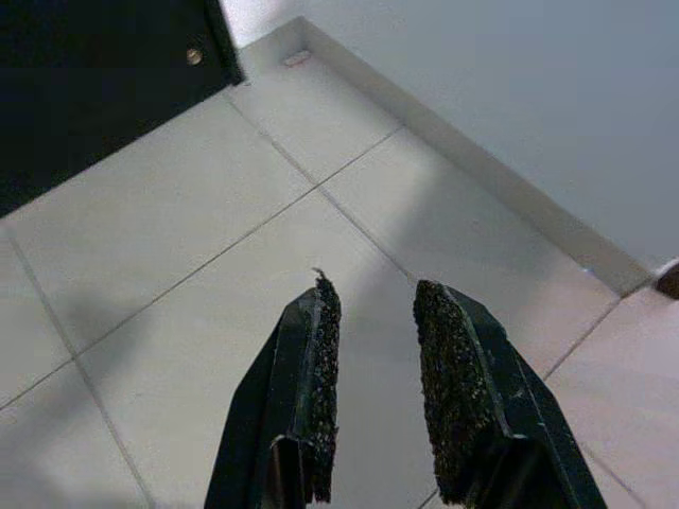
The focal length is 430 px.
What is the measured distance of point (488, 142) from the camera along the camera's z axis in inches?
33.36

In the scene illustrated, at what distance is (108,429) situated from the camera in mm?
736

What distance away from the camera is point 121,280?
86.7 cm

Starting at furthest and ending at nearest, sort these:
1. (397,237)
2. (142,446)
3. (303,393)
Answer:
(397,237), (142,446), (303,393)

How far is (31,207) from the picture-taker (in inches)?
38.26

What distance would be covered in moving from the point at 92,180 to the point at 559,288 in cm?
104.4

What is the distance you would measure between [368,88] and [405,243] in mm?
421

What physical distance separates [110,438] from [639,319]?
961 millimetres

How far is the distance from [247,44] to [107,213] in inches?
20.81

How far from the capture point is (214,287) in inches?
33.38

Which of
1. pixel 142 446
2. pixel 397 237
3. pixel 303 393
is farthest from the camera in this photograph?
pixel 397 237

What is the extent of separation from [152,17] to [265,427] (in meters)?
1.012

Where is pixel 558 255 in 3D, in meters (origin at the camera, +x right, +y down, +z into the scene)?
(0.429, 0.027, 0.851)

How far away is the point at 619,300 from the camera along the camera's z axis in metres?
0.797

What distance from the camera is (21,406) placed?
765 mm

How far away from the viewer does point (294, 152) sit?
1000 millimetres

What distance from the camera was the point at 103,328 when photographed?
2.707 ft

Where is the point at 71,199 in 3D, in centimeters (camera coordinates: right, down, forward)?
(-62.4, -9.5, 96.7)

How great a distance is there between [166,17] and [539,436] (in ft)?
3.405

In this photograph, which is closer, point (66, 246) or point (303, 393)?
point (303, 393)

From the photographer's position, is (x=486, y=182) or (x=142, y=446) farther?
(x=486, y=182)

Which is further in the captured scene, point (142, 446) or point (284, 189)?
point (284, 189)

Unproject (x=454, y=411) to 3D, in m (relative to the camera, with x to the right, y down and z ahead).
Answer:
(0.020, 0.031, 0.077)
